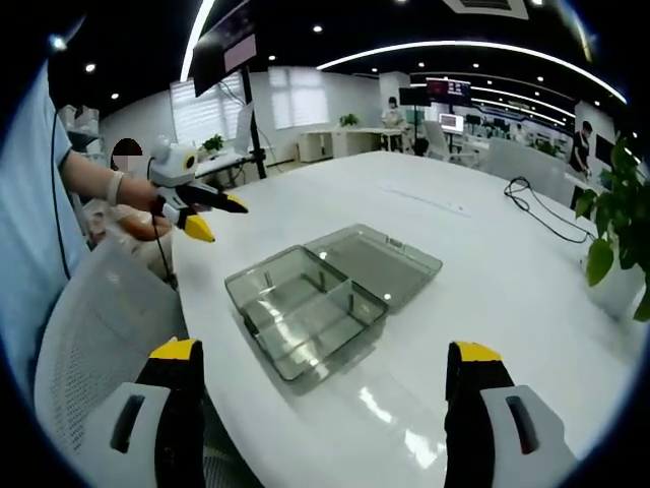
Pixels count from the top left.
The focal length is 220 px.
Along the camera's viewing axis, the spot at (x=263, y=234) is 43 cm out.
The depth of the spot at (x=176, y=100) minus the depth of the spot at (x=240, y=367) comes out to 275 cm.
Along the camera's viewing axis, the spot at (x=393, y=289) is 24 cm out.
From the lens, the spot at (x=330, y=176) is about 75 cm away.
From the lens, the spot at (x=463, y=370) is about 7 cm away.
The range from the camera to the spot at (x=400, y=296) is 22 cm.
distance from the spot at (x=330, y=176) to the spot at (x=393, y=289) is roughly 60 cm
